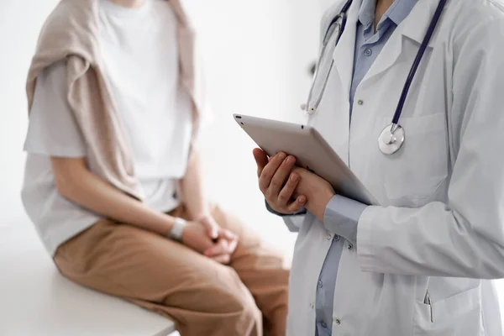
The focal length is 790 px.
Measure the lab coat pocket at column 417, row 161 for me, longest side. About 0.146 m.
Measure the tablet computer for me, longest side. About 0.255 m.
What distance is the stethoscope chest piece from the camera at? About 1.170 m.
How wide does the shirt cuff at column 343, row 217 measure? About 0.067 m.
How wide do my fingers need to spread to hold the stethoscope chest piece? About 0.048 m.
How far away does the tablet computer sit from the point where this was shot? About 1.194 m.
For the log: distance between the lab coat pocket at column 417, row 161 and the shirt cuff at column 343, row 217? About 0.138 m.
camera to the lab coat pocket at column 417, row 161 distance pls About 1.170 m.
